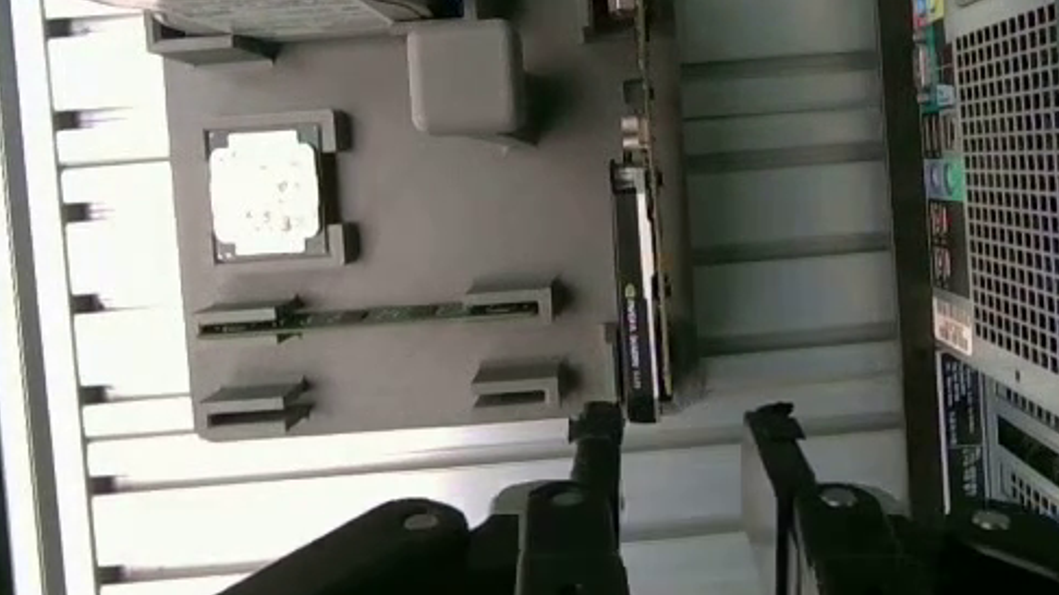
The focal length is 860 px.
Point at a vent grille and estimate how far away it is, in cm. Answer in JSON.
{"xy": [1033, 273], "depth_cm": 26.8}
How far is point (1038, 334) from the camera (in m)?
0.268
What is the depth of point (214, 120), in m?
0.353
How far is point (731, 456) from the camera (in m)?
0.374
